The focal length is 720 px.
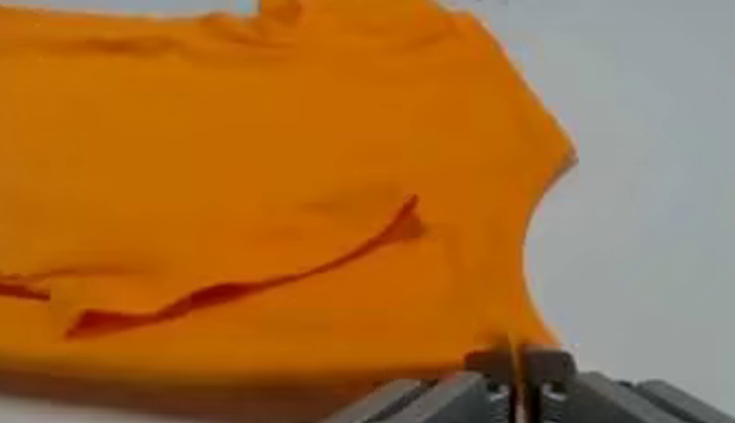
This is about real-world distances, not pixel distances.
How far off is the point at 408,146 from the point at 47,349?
0.191 meters

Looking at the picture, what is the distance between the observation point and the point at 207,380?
0.279m

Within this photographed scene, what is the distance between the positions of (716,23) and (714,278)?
0.259 meters

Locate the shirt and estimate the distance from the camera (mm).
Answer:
(146, 164), 401 mm

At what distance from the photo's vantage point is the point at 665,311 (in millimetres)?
289

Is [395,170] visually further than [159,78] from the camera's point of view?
No

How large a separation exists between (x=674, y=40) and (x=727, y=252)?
0.683 ft

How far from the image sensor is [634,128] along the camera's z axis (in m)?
0.391

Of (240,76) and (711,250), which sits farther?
(240,76)

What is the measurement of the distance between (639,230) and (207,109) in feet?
0.838

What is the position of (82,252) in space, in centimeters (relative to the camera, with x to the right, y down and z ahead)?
(-12.5, 1.8, 34.6)

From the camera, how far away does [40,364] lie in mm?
298

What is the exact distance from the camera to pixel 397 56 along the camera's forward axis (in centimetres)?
46.8

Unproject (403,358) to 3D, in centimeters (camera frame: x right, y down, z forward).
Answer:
(1.5, 5.5, 27.6)

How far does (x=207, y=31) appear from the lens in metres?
0.512

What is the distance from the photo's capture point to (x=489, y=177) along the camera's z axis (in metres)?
0.361

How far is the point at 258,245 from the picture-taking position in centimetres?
33.4

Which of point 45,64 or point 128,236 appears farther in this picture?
point 45,64
